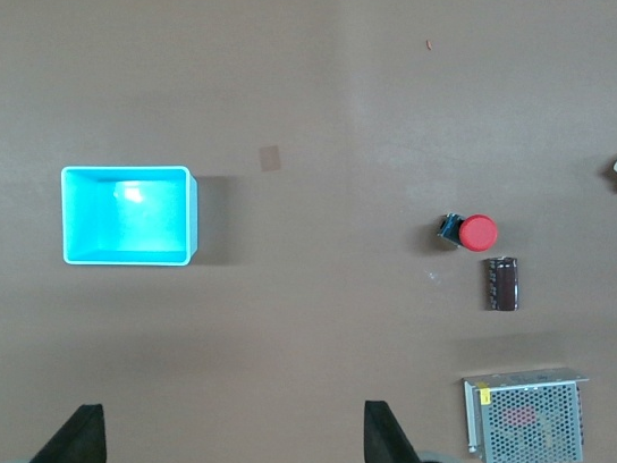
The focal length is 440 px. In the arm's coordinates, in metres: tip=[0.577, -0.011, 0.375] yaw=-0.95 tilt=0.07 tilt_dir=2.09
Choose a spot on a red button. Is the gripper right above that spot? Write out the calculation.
Red button: at (479, 229)
Going straight down, the gripper lands at: (279, 271)
Gap right in the image ~ 0.209 m
Gap up in the image ~ 0.052 m
Image right, in the arm's axes = (cos(yaw), sin(yaw)) = (cos(-0.95), sin(-0.95)) = (0.582, -0.813)
Image up, in the arm's axes = (-sin(yaw), cos(yaw)) = (0.813, 0.582)
Move = gap right * image right + gap up * image up = 0.209 * (0.582, -0.813) + 0.052 * (0.813, 0.582) = (0.164, -0.140) m
New position = tip + move = (0.577, -0.011) + (0.164, -0.140) = (0.741, -0.151) m
Length of the move = sqrt(0.164**2 + (-0.140)**2) = 0.216 m
Lined up (within 0.02 m)? 0.216 >= 0.02, so no
